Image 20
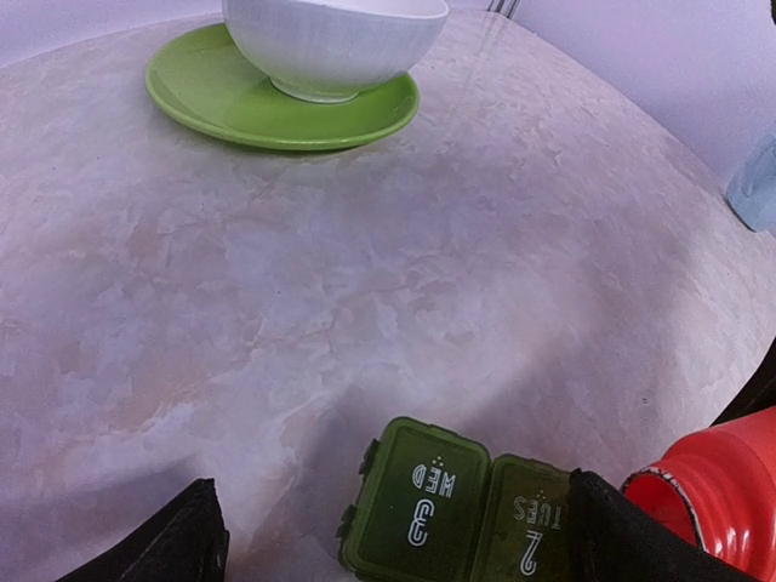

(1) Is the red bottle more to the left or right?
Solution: right
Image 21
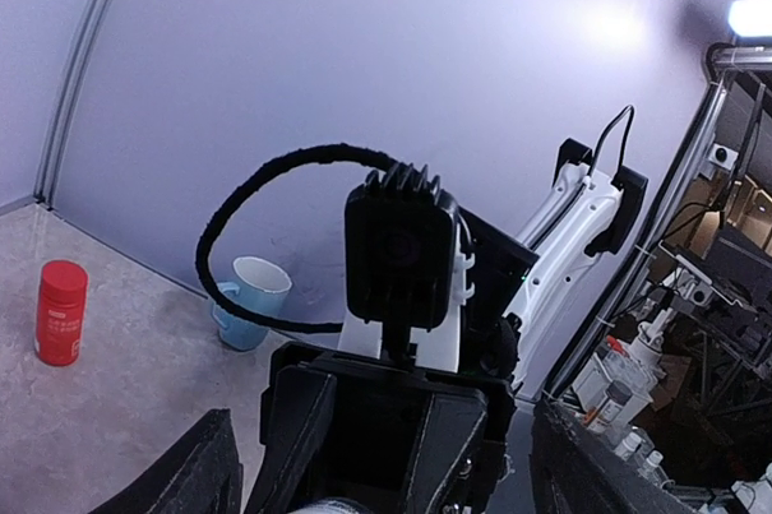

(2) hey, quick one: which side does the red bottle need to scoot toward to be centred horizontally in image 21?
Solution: right
